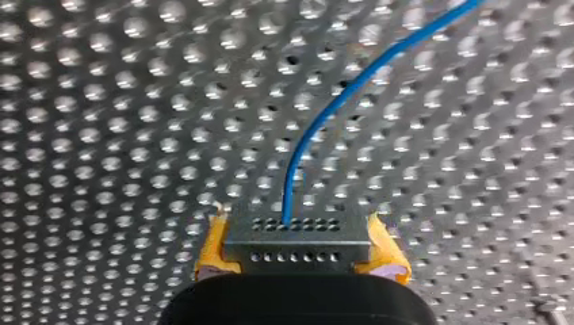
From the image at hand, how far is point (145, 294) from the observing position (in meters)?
0.30

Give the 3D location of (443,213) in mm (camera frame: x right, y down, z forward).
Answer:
(90, 23, 238)

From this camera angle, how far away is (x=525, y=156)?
0.21m

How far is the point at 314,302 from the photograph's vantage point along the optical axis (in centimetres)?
7.6

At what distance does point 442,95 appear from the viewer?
19.8cm

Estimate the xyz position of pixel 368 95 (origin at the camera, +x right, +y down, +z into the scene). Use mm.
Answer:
(39, -39, 200)

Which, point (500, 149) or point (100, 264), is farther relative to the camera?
point (100, 264)

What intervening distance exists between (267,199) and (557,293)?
0.20 m

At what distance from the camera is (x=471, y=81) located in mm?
193

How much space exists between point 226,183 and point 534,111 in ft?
0.54

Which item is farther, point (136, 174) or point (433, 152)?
point (136, 174)

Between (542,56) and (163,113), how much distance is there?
18.3 cm

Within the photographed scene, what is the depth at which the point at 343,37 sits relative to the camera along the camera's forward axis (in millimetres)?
185

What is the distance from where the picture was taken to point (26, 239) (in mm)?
278

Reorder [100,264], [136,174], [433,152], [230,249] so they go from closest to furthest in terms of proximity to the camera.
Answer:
[230,249] < [433,152] < [136,174] < [100,264]

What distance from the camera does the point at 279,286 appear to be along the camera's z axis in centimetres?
8.0

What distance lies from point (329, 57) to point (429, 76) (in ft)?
0.16

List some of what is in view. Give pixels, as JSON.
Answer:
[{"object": "thin blue cable", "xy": [339, 102]}]
